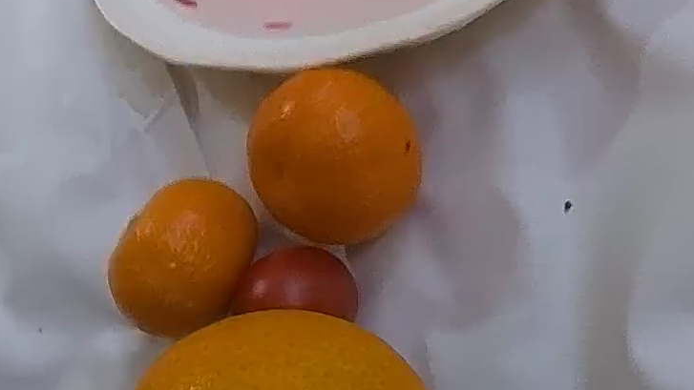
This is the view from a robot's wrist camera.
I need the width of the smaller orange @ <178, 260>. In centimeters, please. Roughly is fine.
3cm
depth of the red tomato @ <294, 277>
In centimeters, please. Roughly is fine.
15cm
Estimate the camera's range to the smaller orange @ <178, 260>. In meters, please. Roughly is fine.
0.15m
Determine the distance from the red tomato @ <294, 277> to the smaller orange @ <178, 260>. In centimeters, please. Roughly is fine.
3cm
